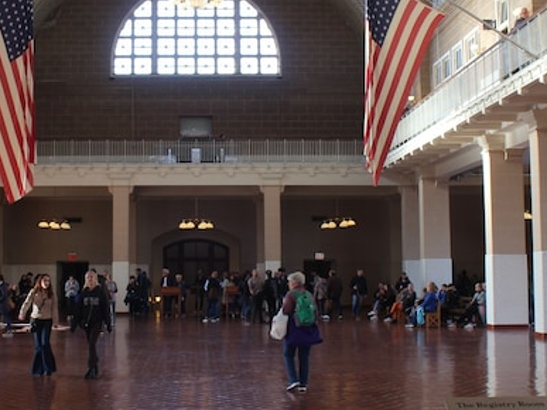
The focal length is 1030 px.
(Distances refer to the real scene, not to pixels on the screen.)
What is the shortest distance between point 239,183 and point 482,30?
10.9 metres

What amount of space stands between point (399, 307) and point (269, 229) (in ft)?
19.2

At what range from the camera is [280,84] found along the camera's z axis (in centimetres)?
3995

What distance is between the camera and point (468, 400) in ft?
14.9

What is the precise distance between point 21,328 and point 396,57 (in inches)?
507

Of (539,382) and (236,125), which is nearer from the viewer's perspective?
(539,382)

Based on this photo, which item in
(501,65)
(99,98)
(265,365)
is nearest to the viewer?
(265,365)

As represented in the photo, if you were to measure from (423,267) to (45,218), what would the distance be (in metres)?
15.8

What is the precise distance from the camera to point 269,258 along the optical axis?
3332 cm

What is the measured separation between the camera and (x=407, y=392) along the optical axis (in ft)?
39.4

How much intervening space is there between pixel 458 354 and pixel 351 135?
2277 centimetres

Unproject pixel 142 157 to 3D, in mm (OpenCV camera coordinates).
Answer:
(-4308, -1550, 33580)

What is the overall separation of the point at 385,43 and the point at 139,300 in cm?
1762

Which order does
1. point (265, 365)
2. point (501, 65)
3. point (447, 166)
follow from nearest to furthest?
point (265, 365) → point (501, 65) → point (447, 166)

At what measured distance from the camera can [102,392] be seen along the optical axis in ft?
38.7

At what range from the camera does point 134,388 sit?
12270 millimetres

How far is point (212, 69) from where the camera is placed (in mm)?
39950

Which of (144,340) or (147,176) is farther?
(147,176)

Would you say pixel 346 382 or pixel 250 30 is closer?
pixel 346 382

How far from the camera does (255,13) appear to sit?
4025cm

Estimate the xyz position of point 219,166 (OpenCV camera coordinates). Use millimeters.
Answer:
(-1748, -1264, 33441)

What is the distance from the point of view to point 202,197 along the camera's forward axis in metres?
39.7

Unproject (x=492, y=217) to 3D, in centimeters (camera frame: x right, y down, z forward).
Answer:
(498, 26, 2404)
